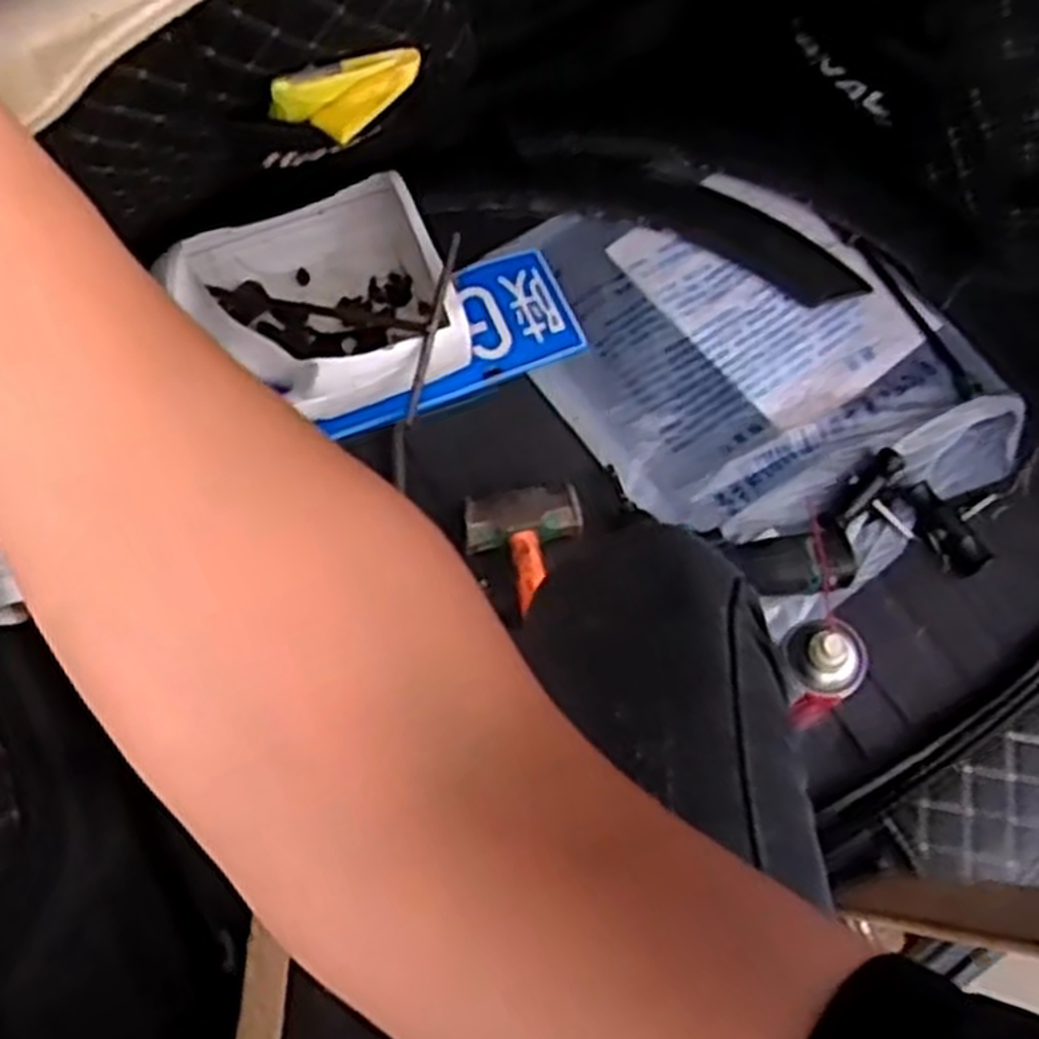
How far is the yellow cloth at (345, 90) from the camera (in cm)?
84.2
